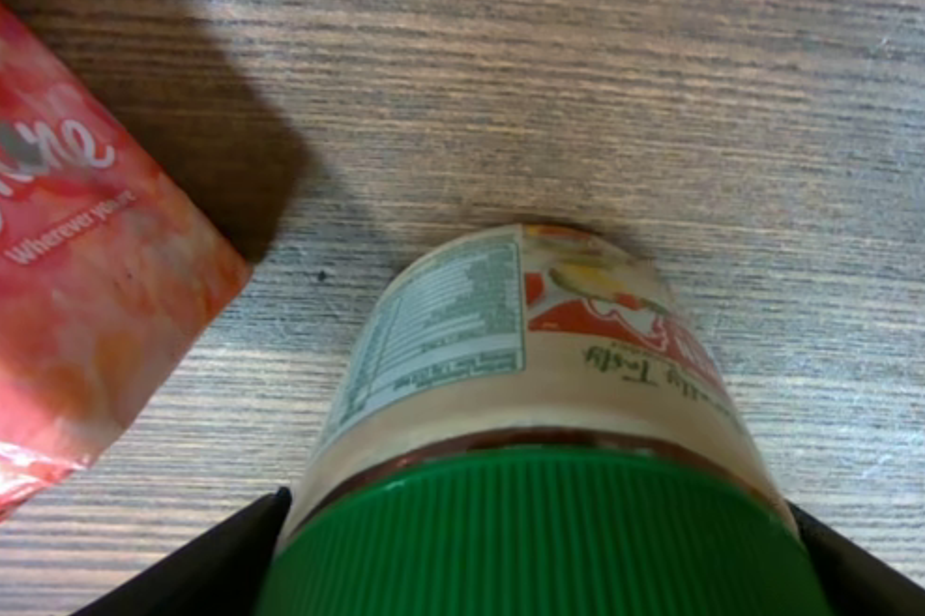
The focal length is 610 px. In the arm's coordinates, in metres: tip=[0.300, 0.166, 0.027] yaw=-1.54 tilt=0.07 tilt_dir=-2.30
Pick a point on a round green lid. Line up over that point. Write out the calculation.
Round green lid: at (553, 543)
Going straight down, the gripper lands at: (515, 381)
Offset right in the image ≈ 0.001 m
Offset up in the image ≈ 0.028 m, after correcting for the viewing angle (in raw pixels, the point is below the landing spot)
Image right, in the arm's axes = (cos(yaw), sin(yaw)) = (cos(-1.54), sin(-1.54)) = (0.031, -1.000)
Image up, in the arm's axes = (-sin(yaw), cos(yaw)) = (1.000, 0.031)
Move = offset right × image right + offset up × image up = 0.001 × (0.031, -1.000) + 0.028 × (1.000, 0.031) = (0.028, 0.000) m
Goal = tip + move = (0.300, 0.166) + (0.028, 0.000) = (0.328, 0.166) m
Distance to move = √(0.028² + 0.000²) = 0.028 m
Already lined up (within 0.02 m)? 0.028 ≥ 0.02, so no
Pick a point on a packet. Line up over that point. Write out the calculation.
Packet: at (87, 272)
Going straight down, the gripper lands at: (515, 381)
Offset right in the image ≈ -0.056 m
Offset up in the image ≈ 0.043 m
Image right, in the arm's axes = (cos(yaw), sin(yaw)) = (cos(-1.54), sin(-1.54)) = (0.031, -1.000)
Image up, in the arm's axes = (-sin(yaw), cos(yaw)) = (1.000, 0.031)
Move = offset right × image right + offset up × image up = -0.056 × (0.031, -1.000) + 0.043 × (1.000, 0.031) = (0.041, 0.057) m
Goal = tip + move = (0.300, 0.166) + (0.041, 0.057) = (0.341, 0.223) m
Distance to move = √(0.041² + 0.057²) = 0.070 m
Already lined up (within 0.02 m)? 0.070 ≥ 0.02, so no
